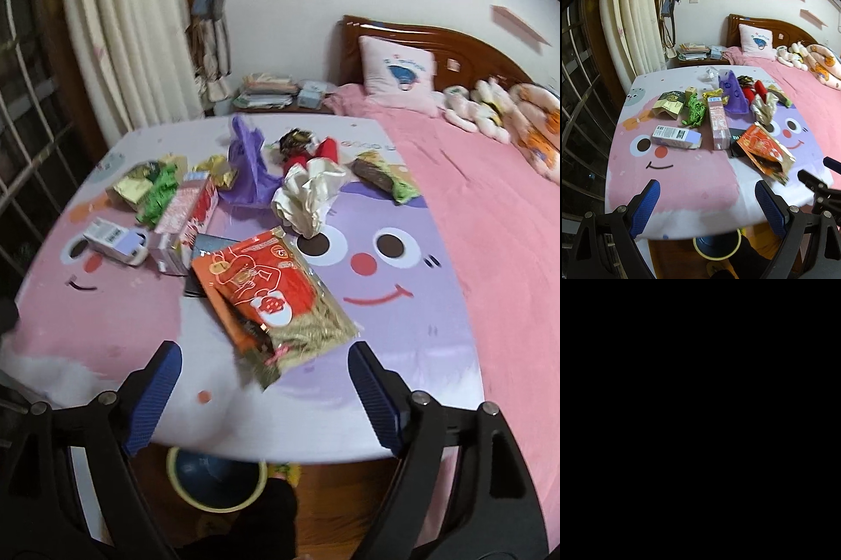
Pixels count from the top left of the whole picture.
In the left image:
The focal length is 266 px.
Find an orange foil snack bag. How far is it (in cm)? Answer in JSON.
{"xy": [269, 293], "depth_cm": 26.5}
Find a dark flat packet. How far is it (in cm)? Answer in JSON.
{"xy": [204, 254], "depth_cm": 30.0}
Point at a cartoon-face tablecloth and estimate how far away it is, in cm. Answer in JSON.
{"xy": [423, 337], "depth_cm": 25.2}
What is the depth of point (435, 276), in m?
0.296
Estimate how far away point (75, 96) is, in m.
0.560
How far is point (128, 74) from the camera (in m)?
0.535
